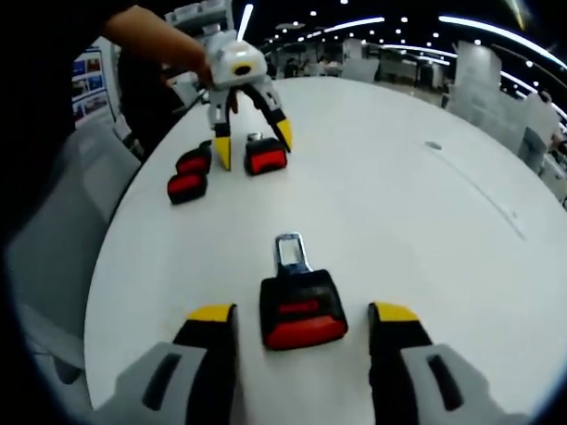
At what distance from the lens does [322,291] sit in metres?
0.102

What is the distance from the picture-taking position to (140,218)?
22.3cm

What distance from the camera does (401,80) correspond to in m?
3.896

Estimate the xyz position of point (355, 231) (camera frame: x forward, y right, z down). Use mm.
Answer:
(167, 65, 17)

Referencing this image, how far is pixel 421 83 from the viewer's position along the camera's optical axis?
360.0 cm

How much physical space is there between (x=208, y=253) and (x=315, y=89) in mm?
925

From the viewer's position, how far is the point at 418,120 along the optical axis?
1.384 feet

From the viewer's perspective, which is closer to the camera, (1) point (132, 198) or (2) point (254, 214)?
(2) point (254, 214)

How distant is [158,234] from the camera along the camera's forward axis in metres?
0.194

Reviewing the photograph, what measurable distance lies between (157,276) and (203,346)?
0.126 meters

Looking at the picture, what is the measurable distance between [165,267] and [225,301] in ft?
0.256

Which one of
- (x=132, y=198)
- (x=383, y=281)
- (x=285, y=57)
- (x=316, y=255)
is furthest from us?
(x=285, y=57)

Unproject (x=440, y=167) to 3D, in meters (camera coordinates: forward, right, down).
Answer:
(0.236, 0.255, -0.077)

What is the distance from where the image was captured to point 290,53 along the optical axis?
4.452 m

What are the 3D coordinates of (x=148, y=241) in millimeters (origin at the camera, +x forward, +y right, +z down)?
(188, -160, 32)

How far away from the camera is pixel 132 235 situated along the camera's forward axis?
0.199m

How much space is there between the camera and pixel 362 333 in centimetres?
10.3

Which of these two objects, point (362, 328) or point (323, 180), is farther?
point (323, 180)

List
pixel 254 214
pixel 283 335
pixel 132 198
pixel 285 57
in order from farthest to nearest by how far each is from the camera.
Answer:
1. pixel 285 57
2. pixel 132 198
3. pixel 254 214
4. pixel 283 335

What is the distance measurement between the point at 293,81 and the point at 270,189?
136.7cm

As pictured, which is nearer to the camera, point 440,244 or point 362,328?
point 362,328

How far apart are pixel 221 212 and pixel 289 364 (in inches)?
6.43

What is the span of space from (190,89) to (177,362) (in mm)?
1589
